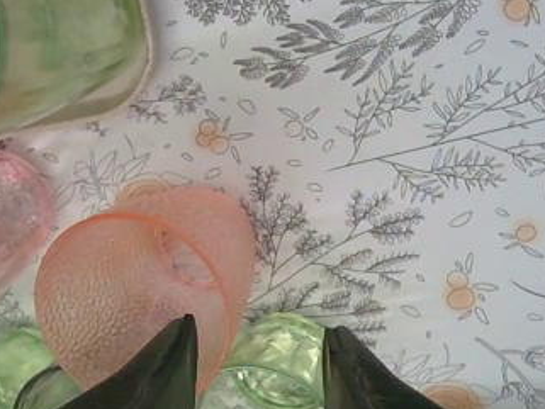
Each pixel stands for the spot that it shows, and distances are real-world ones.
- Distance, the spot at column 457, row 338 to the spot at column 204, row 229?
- About 0.147 metres.
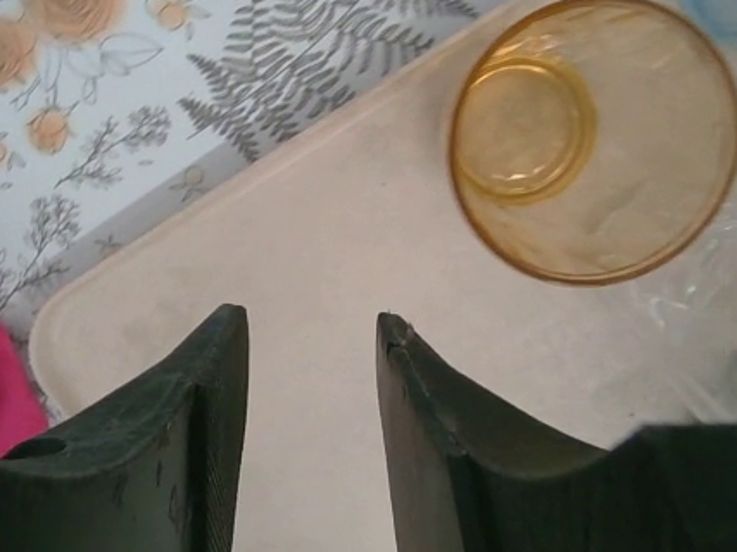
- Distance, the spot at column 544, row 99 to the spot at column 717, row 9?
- About 0.066 metres.
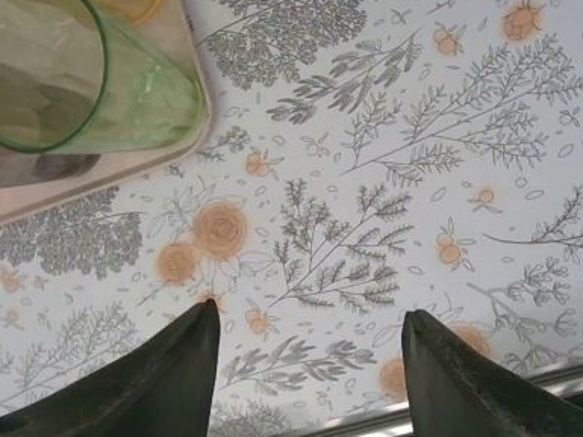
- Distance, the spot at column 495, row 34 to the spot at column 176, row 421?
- About 0.333 metres.
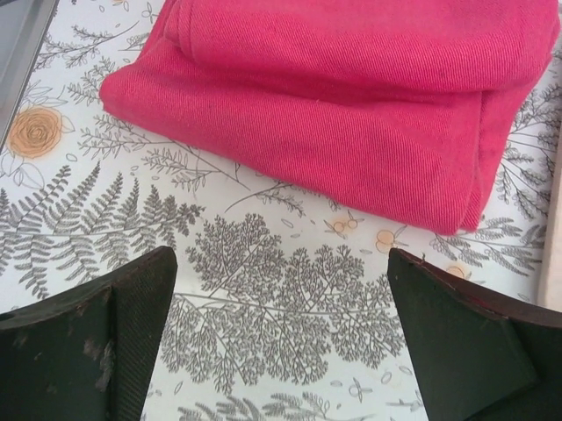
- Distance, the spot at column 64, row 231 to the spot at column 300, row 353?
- About 0.173 metres.
